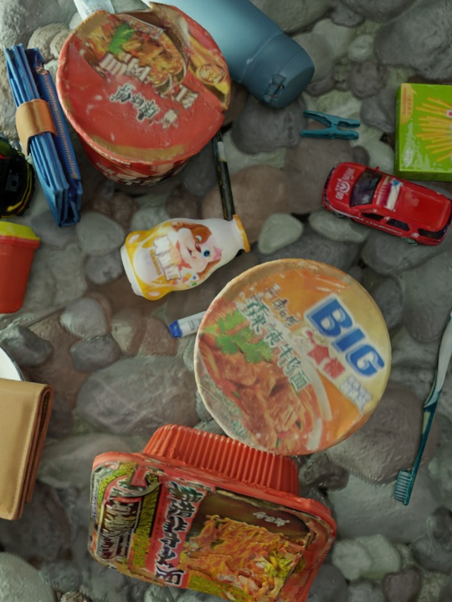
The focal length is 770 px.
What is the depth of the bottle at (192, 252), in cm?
67.2
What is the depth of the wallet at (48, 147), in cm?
66.2
